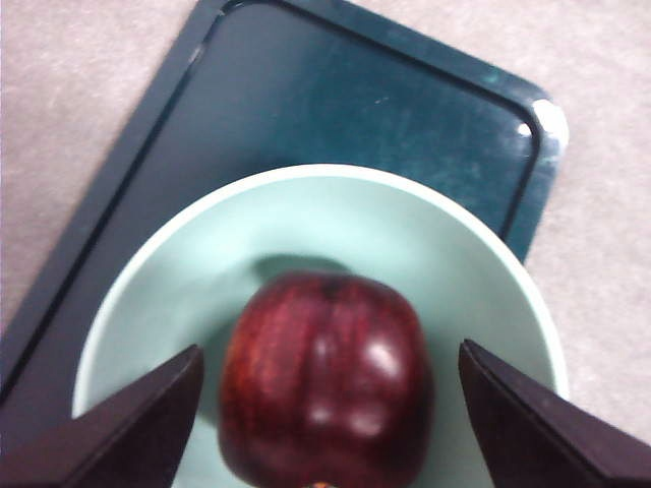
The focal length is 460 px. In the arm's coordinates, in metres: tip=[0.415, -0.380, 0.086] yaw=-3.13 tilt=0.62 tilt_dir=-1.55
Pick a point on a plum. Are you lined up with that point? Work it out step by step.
Plum: pixel (327, 381)
Spot straight below the gripper: (337, 355)
Gap right in the picture ≈ -0.003 m
Gap up in the picture ≈ -0.007 m
Picture right, in the arm's axes = (cos(yaw), sin(yaw)) = (cos(-3.13), sin(-3.13)) = (-1.000, -0.012)
Picture up, in the arm's axes = (-sin(yaw), cos(yaw)) = (0.012, -1.000)
Move = gap right · picture right + gap up · picture up = -0.003 · (-1.000, -0.012) + (-0.007) · (0.012, -1.000) = (0.003, 0.007) m
Target = tip + move = (0.415, -0.380) + (0.003, 0.007) = (0.418, -0.373) m
Length of the move = √(0.003² + 0.007²) = 0.008 m
Lined up (within 0.02 m)? 0.008 < 0.02, so yes
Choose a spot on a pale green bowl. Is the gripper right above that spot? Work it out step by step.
Pale green bowl: pixel (457, 253)
Spot straight below the gripper: (337, 355)
Gap right in the picture ≈ 0.037 m
Gap up in the picture ≈ 0.031 m
Picture right, in the arm's axes = (cos(yaw), sin(yaw)) = (cos(-3.13), sin(-3.13)) = (-1.000, -0.012)
Picture up, in the arm's axes = (-sin(yaw), cos(yaw)) = (0.012, -1.000)
Move = gap right · picture right + gap up · picture up = 0.037 · (-1.000, -0.012) + 0.031 · (0.012, -1.000) = (-0.037, -0.031) m
Target = tip + move = (0.415, -0.380) + (-0.037, -0.031) = (0.378, -0.411) m
Length of the move = √((-0.037)² + (-0.031)²) = 0.048 m
Lined up (within 0.02 m)? 0.048 ≥ 0.02, so no
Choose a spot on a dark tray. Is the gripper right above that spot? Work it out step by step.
Dark tray: pixel (335, 101)
Spot straight below the gripper: (337, 355)
Gap right in the picture ≈ 0.000 m
Gap up in the picture ≈ 0.106 m
Picture right, in the arm's axes = (cos(yaw), sin(yaw)) = (cos(-3.13), sin(-3.13)) = (-1.000, -0.012)
Picture up, in the arm's axes = (-sin(yaw), cos(yaw)) = (0.012, -1.000)
Move = gap right · picture right + gap up · picture up = 0.000 · (-1.000, -0.012) + 0.106 · (0.012, -1.000) = (0.001, -0.106) m
Target = tip + move = (0.415, -0.380) + (0.001, -0.106) = (0.416, -0.486) m
Length of the move = √(0.001² + (-0.106)²) = 0.106 m
Lined up (within 0.02 m)? 0.106 ≥ 0.02, so no
